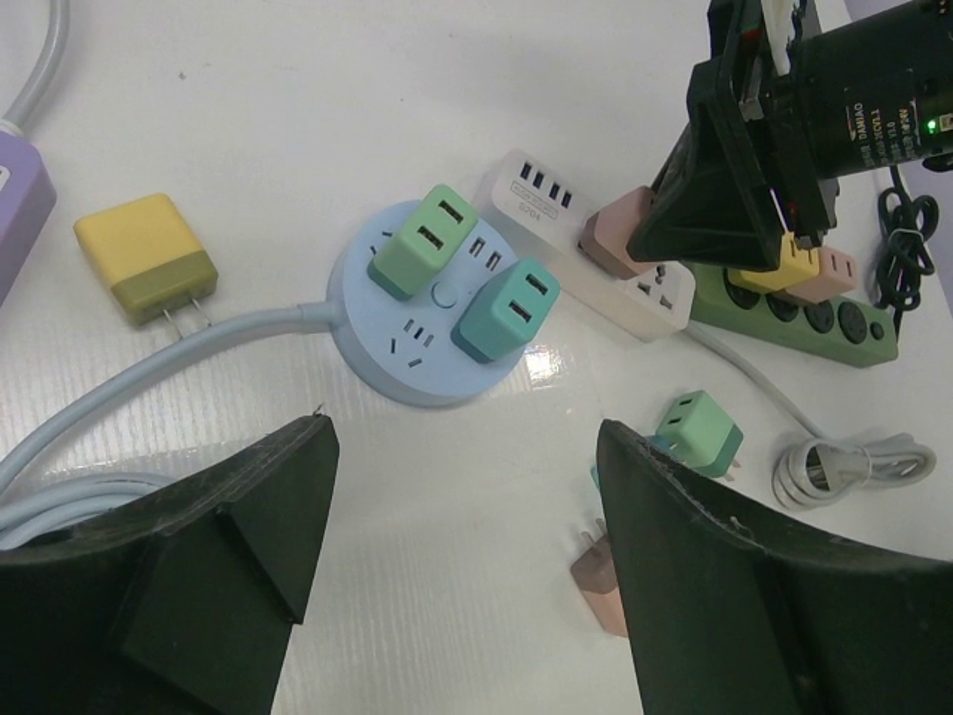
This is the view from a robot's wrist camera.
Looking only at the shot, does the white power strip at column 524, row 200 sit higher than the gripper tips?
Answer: Yes
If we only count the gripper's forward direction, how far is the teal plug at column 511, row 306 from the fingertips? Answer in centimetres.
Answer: Roughly 10.9cm
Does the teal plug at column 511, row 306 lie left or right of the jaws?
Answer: Right
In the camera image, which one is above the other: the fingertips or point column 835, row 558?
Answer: The fingertips
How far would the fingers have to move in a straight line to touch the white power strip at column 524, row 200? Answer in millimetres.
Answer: Roughly 222mm
